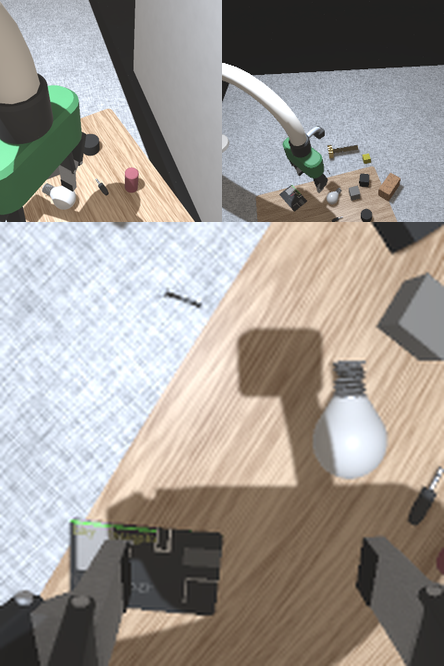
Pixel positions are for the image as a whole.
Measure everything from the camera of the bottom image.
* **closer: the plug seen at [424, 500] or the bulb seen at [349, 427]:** The bulb
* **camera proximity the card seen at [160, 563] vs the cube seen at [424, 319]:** The cube
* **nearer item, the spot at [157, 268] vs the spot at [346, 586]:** The spot at [157, 268]
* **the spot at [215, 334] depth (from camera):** 22.8 cm
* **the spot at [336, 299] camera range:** 22.6 cm
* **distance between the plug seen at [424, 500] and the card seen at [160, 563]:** 15.2 cm
